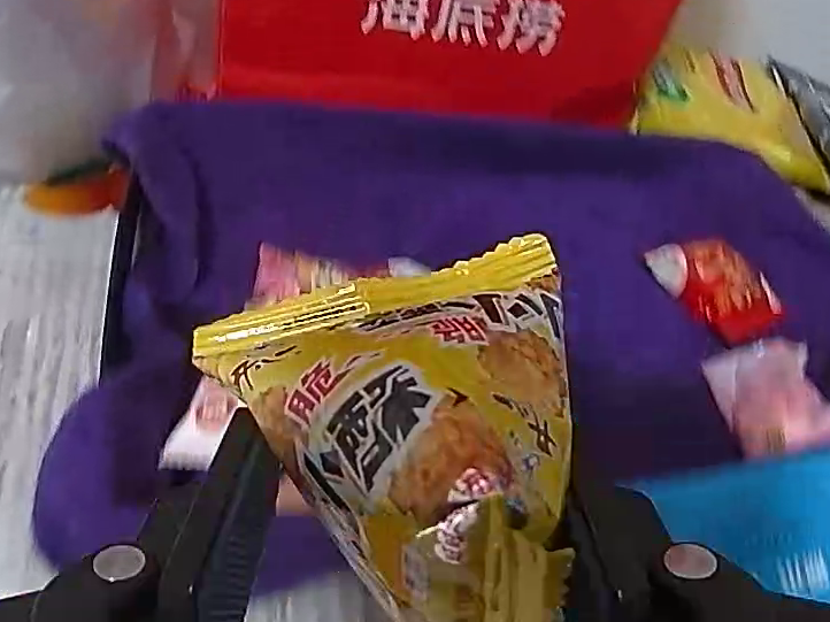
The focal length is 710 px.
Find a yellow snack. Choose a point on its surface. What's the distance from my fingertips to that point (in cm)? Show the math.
Where the fingertips would meet: pixel (398, 433), depth ≈ 13.1 cm
Yellow snack: pixel (415, 412), depth ≈ 8.8 cm
Ahead = object depth - fingertip depth = 8.8 - 13.1 = -4.3 cm
Right of the fingertips ≈ 0.2 cm
Down from the fingertips ≈ -1.4 cm
Total distance = √(ahead² + right² + down²) = √((-4.3)² + 0.2² + (-1.4)²) = 4.5 cm
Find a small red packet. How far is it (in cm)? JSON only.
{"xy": [709, 276], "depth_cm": 32.0}
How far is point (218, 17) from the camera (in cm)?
30.0
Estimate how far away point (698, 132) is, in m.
0.390
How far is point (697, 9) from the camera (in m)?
0.476
